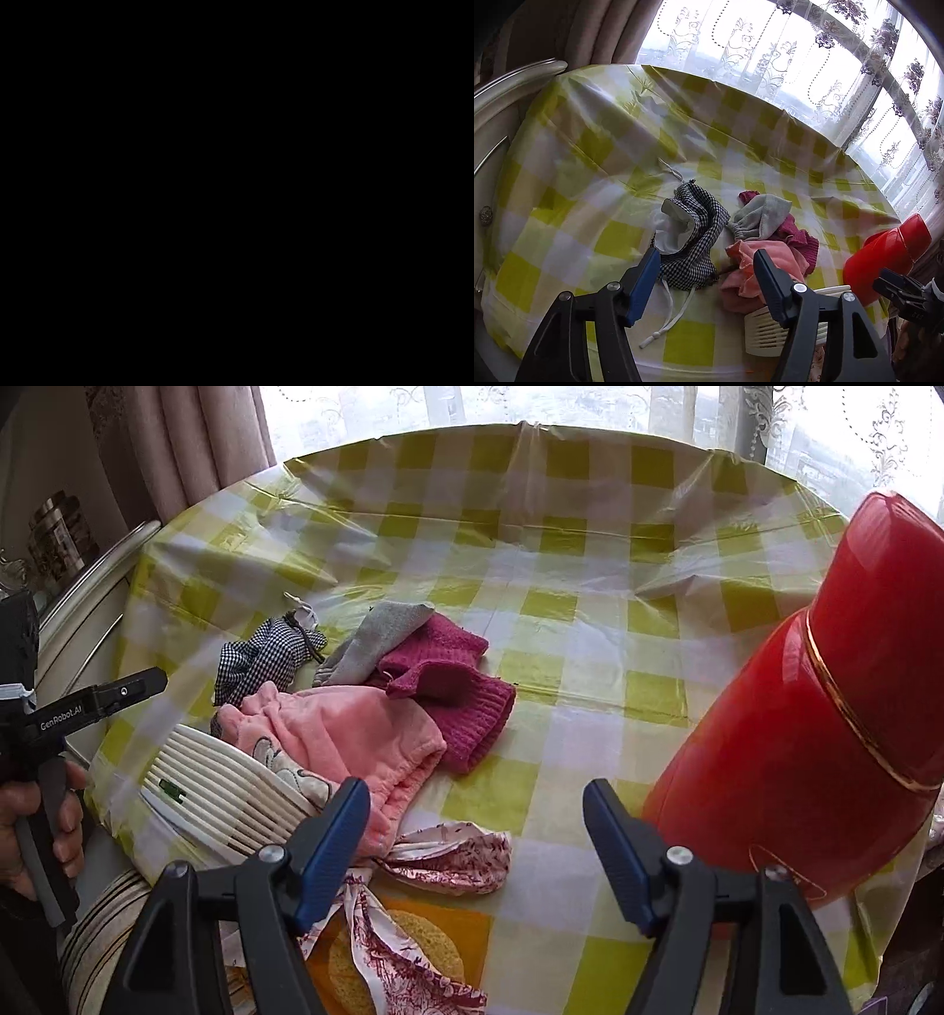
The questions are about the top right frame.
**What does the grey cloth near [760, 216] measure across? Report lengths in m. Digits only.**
0.066

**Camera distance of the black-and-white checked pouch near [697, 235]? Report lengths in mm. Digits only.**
215

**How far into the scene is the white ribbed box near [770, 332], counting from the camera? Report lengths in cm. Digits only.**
13.8

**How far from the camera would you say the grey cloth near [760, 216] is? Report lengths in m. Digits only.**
0.278

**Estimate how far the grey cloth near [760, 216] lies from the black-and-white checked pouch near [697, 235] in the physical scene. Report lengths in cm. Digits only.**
11.7

